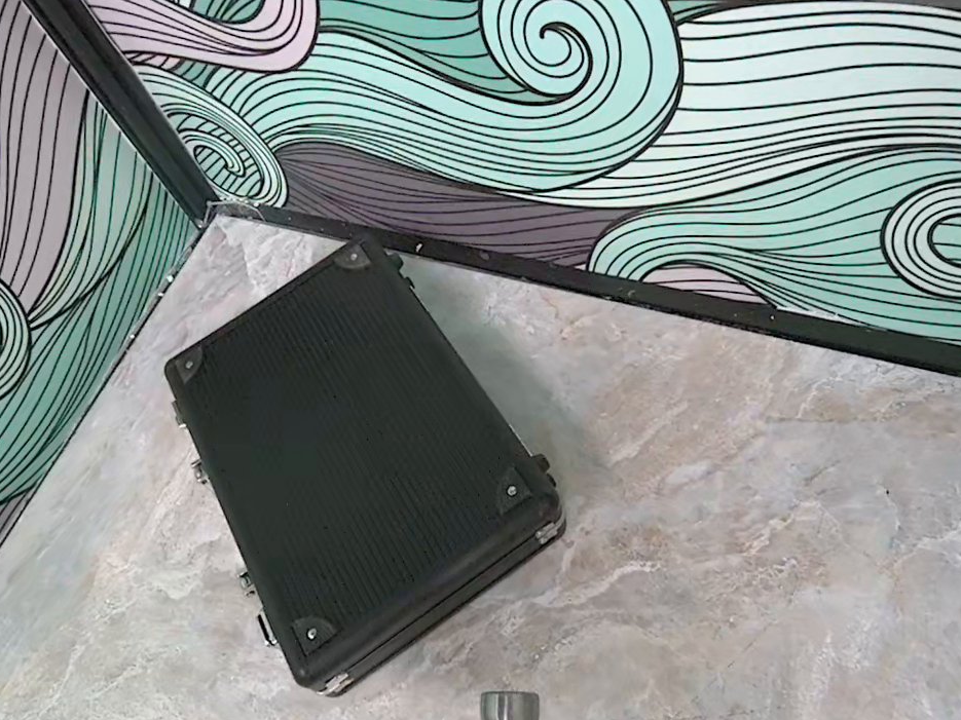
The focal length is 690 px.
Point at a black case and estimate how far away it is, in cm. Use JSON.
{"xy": [389, 499], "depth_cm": 49.1}
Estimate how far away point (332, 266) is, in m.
0.592
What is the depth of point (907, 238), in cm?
48.7
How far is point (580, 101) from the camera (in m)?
0.499
